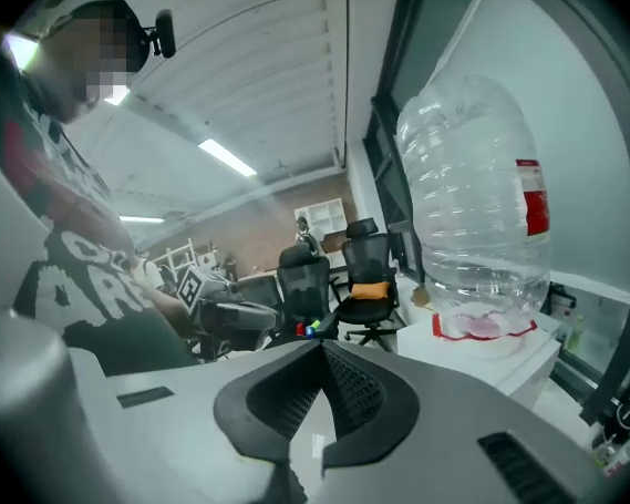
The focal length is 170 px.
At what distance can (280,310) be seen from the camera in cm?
144.8

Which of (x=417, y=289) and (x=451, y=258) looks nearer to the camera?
(x=451, y=258)

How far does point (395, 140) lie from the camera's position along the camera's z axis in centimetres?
146.6

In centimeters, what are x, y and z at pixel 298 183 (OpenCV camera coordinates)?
(-37.8, -152.1, 357.6)

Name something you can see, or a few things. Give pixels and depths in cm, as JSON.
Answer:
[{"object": "bottle", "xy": [478, 206], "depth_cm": 16.2}]

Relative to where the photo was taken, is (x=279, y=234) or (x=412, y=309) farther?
(x=279, y=234)

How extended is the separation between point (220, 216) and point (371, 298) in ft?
12.813

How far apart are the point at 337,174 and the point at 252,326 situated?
3.779 metres

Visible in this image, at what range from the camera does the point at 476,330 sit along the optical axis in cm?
20.8

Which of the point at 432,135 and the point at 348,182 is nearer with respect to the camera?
the point at 432,135

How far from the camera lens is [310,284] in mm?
1339

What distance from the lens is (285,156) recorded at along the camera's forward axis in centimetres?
287.6

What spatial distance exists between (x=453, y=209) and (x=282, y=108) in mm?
2383

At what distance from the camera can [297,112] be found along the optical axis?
1856 millimetres

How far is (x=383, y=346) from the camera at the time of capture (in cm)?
130.5

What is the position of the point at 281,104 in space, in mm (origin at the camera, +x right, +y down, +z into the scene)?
(-430, -1788, 1657)

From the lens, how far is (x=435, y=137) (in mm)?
193

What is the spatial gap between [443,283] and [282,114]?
2520mm
